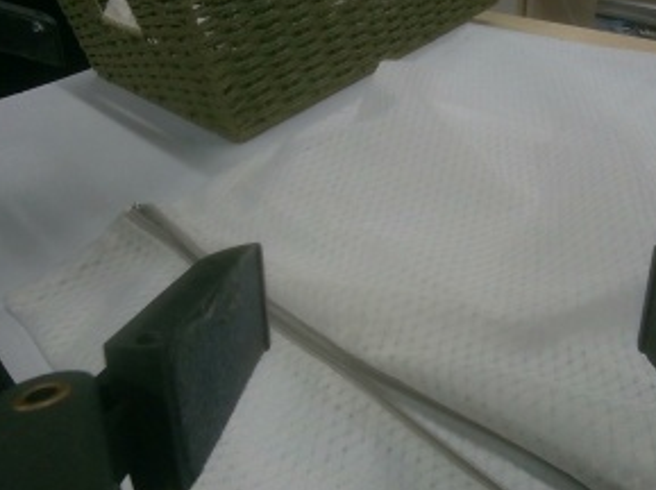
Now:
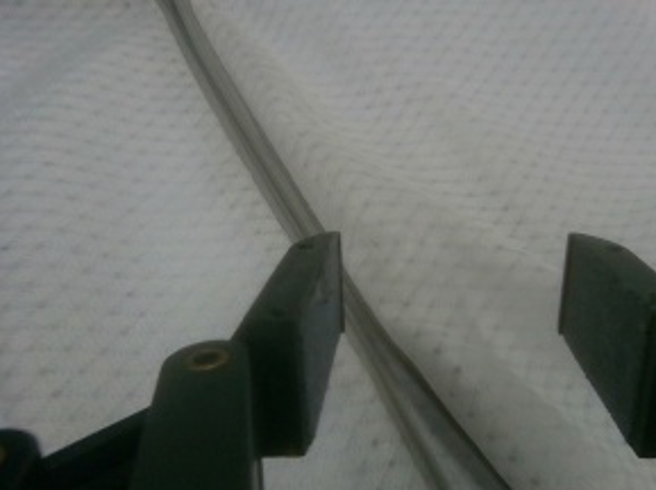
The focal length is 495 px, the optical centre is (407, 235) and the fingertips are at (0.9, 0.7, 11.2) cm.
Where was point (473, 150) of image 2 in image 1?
[392, 257]
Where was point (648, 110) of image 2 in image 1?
[490, 196]
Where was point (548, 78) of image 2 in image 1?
[424, 201]
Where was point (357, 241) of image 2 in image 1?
[341, 325]
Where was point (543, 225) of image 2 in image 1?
[450, 281]
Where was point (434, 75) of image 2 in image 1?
[354, 224]
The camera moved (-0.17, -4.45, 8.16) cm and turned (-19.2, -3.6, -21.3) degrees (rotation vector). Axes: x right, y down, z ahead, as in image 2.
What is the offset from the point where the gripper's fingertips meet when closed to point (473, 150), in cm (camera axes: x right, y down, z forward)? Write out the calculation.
Match in image 1: (392, 257)
Lens distortion: small
Without the rotation = (392, 257) rotated by (19.2, 3.6, 21.3) degrees = (447, 89)
Parallax in y = 89 - 150 = -61 px
Pixels from centre = 89 - 235 = -146 px
Depth = (focal length * move down - pixels from centre * move ahead) / parallax = (495 * (-4.45) - (-146) * 8.16) / (-61) = (-2202.75 - (-1191.36)) / (-61) = -1011.39 / (-61) = 16.6 cm
Right of the camera = (x - centre x) * depth / focal length = (473 - 407) * 16.6 / 495 = 2.2 cm
Down from the camera = (y - centre y) * depth / focal length = (150 - 235) * 16.6 / 495 = -2.9 cm
From the fingertips = (right, down, depth) - fingertips = (2.2, -2.9, 16.6) - (0.9, 0.7, 11.2) = (1.3, -3.6, 5.4) cm
If I closed now, would that point be between the fingertips? no
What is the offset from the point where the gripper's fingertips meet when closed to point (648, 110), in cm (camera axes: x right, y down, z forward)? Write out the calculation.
Match in image 1: (490, 196)
Lens distortion: small
Without the rotation = (490, 196) rotated by (19.2, 3.6, 21.3) degrees = (571, 64)
Parallax in x = 571 - 648 = -77 px
Pixels from centre = 571 - 407 = 164 px
Depth = (focal length * move right - pixels from centre * move ahead) / parallax = (495 * (-0.17) - 164 * 8.16) / (-77) = (-84.15 - 1338.24) / (-77) = -1422.39 / (-77) = 18.5 cm
Right of the camera = (x - centre x) * depth / focal length = (648 - 407) * 18.5 / 495 = 9.0 cm
Down from the camera = (y - centre y) * depth / focal length = (110 - 235) * 18.5 / 495 = -4.7 cm
From the fingertips = (right, down, depth) - fingertips = (9.0, -4.7, 18.5) - (0.9, 0.7, 11.2) = (8.1, -5.4, 7.3) cm
If I closed now, would that point be between the fingertips? no
